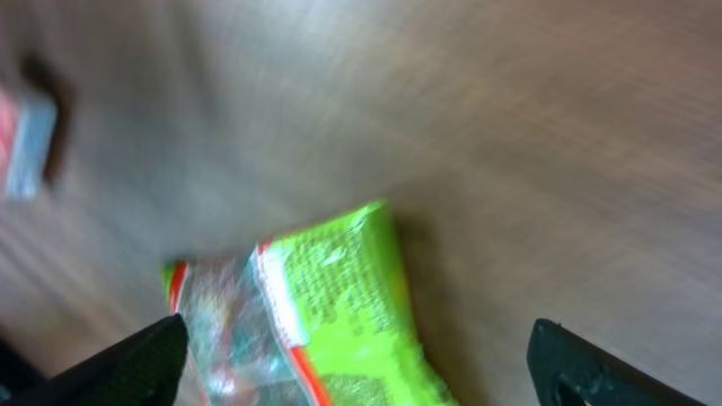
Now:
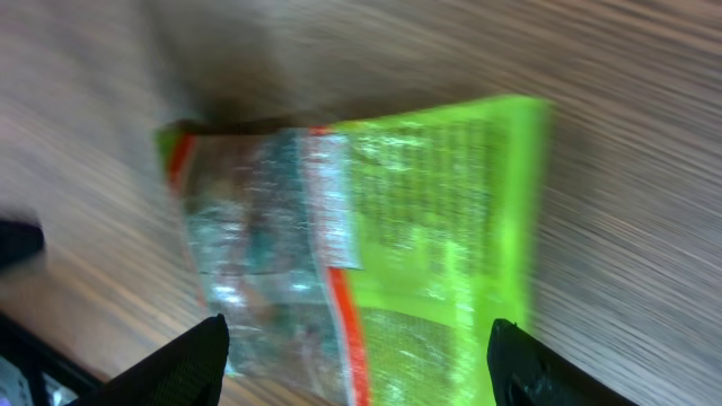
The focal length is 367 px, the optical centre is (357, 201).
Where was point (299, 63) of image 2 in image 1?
[385, 181]
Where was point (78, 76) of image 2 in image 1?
[172, 158]
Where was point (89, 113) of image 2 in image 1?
[174, 190]
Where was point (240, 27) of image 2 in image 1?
[336, 146]
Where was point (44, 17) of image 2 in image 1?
[153, 109]
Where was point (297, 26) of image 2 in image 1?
[388, 153]
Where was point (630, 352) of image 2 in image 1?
out of view
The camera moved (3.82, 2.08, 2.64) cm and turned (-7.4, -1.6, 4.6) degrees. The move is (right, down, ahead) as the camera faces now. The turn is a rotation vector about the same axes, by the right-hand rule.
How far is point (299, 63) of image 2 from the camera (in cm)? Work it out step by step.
In image 1: (385, 181)
Lens distortion: small
Without the rotation = (385, 181) rotated by (7.4, 1.6, -4.6) degrees = (392, 130)
Parallax in x = 392 − 299 = 93 px
Pixels from centre = 392 − 357 = 35 px
Depth = (focal length × move right − pixels from centre × move ahead) / parallax = (367 × 3.82 − 35 × 2.64) / 93 = (1401.94 − 92.4) / 93 = 1309.54 / 93 = 14.1 cm
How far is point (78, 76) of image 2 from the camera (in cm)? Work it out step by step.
In image 1: (172, 158)
Lens distortion: small
Without the rotation = (172, 158) rotated by (7.4, 1.6, -4.6) degrees = (176, 125)
Parallax in x = 176 − 78 = 98 px
Pixels from centre = 176 − 357 = -181 px
Depth = (focal length × move right − pixels from centre × move ahead) / parallax = (367 × 3.82 − (-181) × 2.64) / 98 = (1401.94 − (-477.84)) / 98 = 1879.78 / 98 = 19.2 cm
